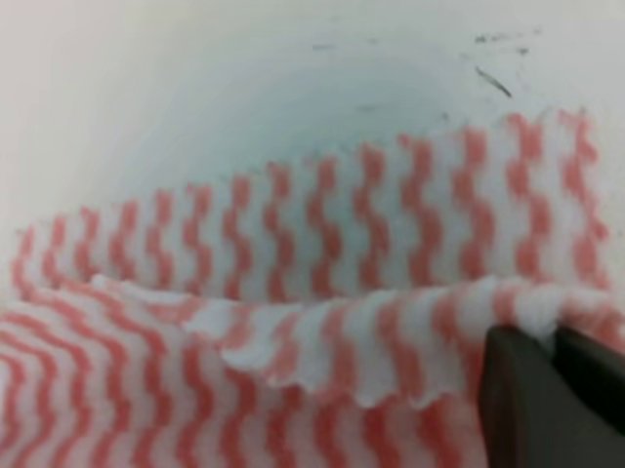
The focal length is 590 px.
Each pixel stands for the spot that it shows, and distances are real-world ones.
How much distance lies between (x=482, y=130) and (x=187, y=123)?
9.9 centimetres

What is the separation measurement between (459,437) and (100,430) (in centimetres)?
9.8

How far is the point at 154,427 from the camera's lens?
165 mm

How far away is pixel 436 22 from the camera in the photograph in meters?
0.184

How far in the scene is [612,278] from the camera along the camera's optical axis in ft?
0.462

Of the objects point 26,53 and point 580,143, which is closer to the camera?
point 580,143

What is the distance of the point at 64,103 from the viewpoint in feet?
0.735

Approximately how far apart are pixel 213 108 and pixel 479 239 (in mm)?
102

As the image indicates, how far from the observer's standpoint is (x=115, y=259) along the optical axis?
18.5cm

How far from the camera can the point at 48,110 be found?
8.89 inches

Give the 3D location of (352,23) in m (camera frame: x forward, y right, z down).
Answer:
(0.194, 0.016, -0.074)

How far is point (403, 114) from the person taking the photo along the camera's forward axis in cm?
17.9

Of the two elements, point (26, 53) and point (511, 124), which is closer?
point (511, 124)

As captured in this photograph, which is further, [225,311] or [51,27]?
[51,27]

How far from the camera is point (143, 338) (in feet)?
0.559

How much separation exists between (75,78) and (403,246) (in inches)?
5.77

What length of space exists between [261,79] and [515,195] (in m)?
0.094

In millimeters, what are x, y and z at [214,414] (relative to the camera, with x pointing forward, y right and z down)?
(161, -24, 44)

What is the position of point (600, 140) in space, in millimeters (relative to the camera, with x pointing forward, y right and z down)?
(153, 76, -28)

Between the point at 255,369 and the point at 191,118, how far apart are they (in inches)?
3.69

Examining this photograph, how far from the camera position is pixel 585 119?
158 millimetres
